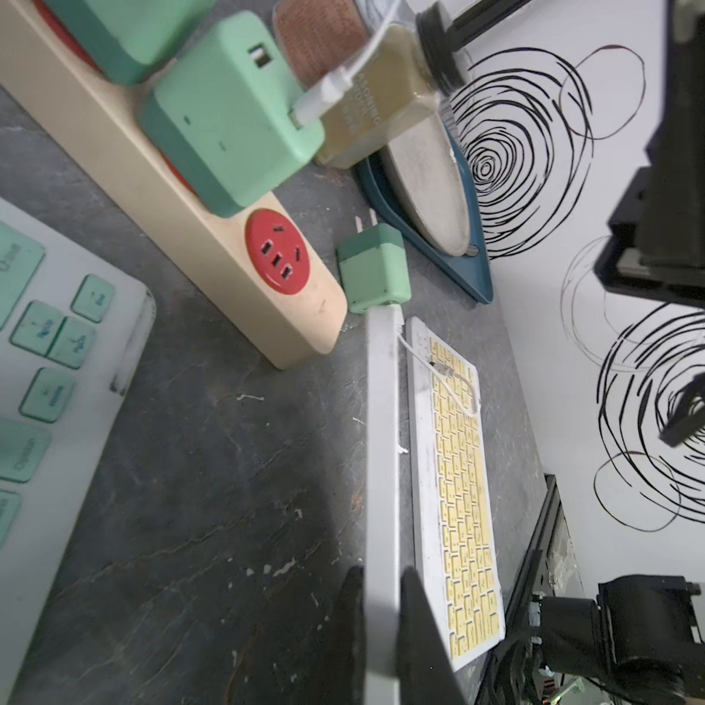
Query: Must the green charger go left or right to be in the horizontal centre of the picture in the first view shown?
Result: Right.
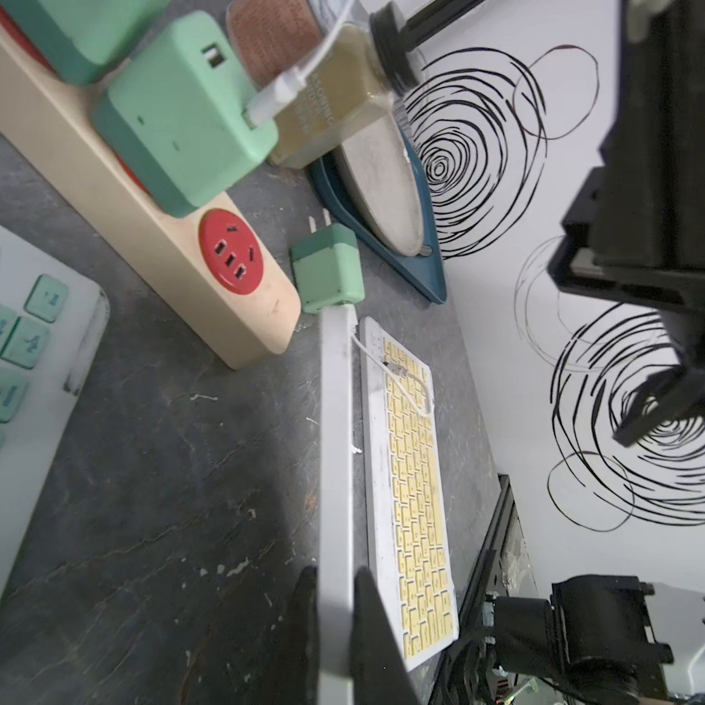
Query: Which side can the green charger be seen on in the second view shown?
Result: Left.
